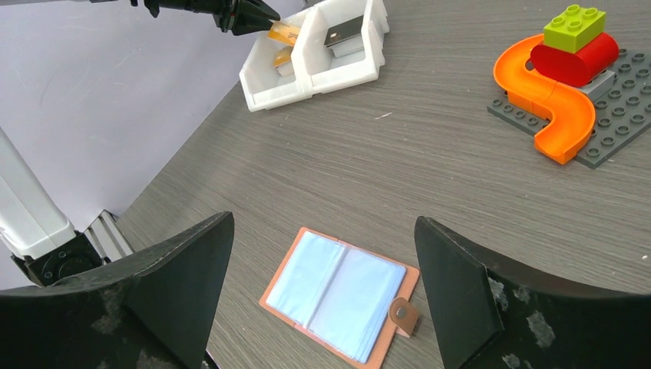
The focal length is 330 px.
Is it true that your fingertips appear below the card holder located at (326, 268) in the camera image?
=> no
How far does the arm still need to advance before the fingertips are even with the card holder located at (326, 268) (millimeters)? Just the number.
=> 78
